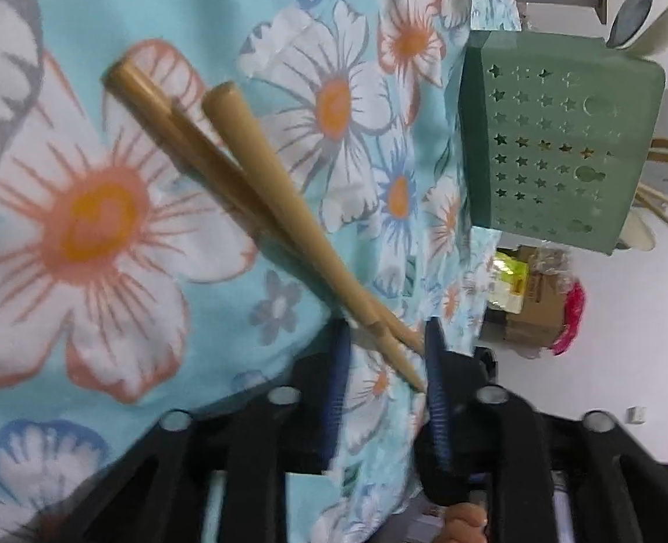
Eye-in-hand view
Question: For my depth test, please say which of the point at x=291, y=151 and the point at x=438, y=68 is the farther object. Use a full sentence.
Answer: Comparing the point at x=438, y=68 and the point at x=291, y=151, the more distant object is the point at x=438, y=68.

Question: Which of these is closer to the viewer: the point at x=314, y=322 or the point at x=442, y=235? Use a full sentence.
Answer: In this photo, of the point at x=314, y=322 and the point at x=442, y=235, the one closer to the camera is the point at x=314, y=322.

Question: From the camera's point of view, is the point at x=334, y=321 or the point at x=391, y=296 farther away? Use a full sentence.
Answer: Of the point at x=391, y=296 and the point at x=334, y=321, the more remote from the camera is the point at x=391, y=296.

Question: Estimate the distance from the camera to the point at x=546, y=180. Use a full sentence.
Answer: The camera depth at the point at x=546, y=180 is 0.229m.

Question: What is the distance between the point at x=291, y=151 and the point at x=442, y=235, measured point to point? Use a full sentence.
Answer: Taking depth into account, the point at x=291, y=151 and the point at x=442, y=235 are 0.132m apart.

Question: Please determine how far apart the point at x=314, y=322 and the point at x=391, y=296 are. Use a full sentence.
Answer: The actual distance between the point at x=314, y=322 and the point at x=391, y=296 is close to 0.058m.

